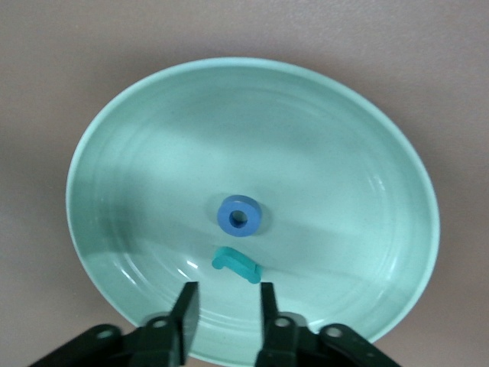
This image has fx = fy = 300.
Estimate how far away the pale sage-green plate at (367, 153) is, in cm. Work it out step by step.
Physical size ~ 18.7 cm
Edge pixels: (73, 245), (426, 172)
Size in the image = sqrt((426 - 73)**2 + (245 - 172)**2) = 360 px
Depth = focal length * physical size / size in the image = 300 * 18.7 / 360 = 15.6 cm
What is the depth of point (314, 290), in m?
0.19
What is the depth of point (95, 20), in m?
0.14
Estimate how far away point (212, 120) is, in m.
0.15
